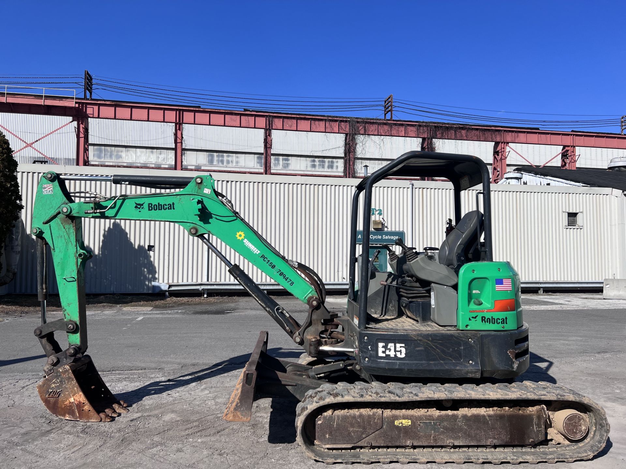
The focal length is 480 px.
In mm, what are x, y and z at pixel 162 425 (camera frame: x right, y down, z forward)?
(-1553, 1970, 4914)

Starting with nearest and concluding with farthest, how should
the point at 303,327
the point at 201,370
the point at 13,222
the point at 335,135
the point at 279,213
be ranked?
the point at 303,327 < the point at 201,370 < the point at 13,222 < the point at 279,213 < the point at 335,135

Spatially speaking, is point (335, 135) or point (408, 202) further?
point (335, 135)

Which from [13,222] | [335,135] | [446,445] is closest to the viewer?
[446,445]

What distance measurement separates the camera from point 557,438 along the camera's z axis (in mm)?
4191

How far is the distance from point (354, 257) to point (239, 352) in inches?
146

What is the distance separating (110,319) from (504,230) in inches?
567

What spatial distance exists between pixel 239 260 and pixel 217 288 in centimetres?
128

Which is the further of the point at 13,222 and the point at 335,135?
the point at 335,135

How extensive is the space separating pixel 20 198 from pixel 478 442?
14664 mm

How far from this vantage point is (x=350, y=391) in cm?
408

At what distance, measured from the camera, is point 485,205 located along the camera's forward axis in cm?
447

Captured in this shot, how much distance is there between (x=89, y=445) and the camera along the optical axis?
4.43 m

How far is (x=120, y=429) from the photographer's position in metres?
4.82

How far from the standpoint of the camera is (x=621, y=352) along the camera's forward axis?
8.59 metres

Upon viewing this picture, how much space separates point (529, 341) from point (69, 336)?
8.54 m

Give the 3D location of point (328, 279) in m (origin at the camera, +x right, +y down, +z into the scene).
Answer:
(0.57, 1.66, 17.62)

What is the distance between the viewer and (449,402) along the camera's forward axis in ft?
13.4

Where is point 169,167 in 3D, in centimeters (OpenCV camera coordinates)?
(-991, -464, 3291)

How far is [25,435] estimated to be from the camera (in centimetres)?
465

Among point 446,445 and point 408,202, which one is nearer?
point 446,445

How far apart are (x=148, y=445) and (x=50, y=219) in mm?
2611

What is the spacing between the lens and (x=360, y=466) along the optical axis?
13.3ft
